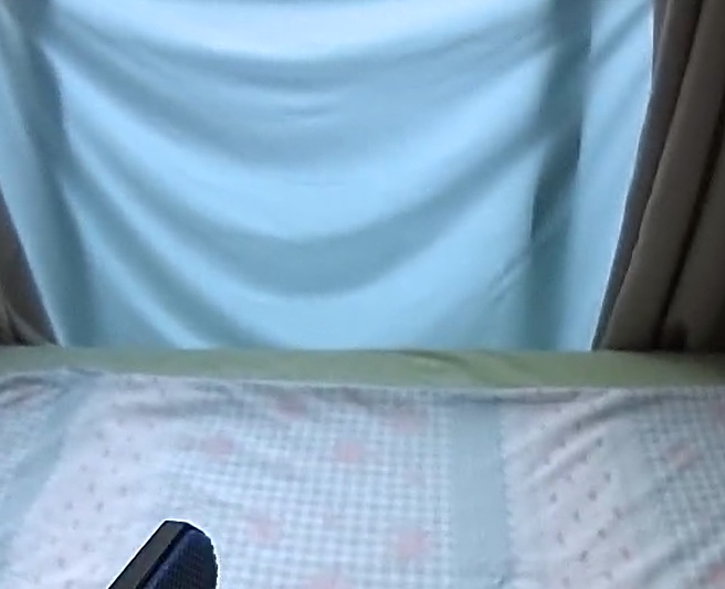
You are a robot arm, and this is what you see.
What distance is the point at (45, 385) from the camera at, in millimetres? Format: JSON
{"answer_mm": 986}
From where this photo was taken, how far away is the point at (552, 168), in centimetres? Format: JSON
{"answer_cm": 109.8}
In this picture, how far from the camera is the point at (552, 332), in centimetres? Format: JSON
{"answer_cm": 124.0}
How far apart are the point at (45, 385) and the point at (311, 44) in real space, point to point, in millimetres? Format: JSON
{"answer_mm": 673}
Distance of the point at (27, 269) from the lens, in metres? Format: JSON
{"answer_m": 1.249}
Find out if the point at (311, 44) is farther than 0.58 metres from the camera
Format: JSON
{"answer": true}
